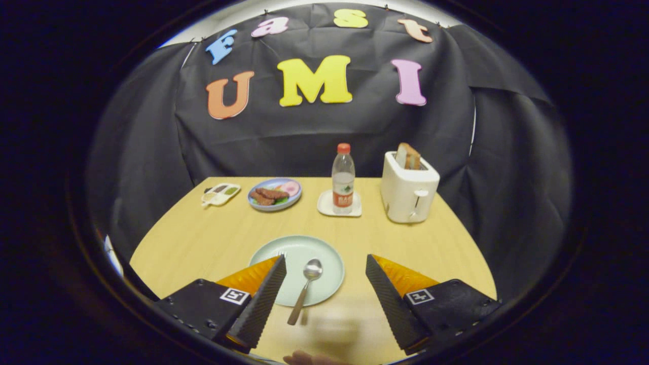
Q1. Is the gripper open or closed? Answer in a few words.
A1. The gripper is open.

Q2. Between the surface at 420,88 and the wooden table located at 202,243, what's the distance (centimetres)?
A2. 114.9 cm

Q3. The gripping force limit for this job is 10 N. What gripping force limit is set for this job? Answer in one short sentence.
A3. The gripping force limit is 10 N.

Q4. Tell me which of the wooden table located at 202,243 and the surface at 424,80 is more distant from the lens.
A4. the surface at 424,80

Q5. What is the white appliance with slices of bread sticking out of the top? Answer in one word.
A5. Toaster

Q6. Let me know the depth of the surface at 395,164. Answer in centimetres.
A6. 42.2 cm

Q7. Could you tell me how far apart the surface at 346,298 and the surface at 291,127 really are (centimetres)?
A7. 78.0 cm

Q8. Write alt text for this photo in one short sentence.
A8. A gripper reaches over a wooden table set with plates, a spoon, a bottle and a toaster, in front of a black curtain with colourful letters.

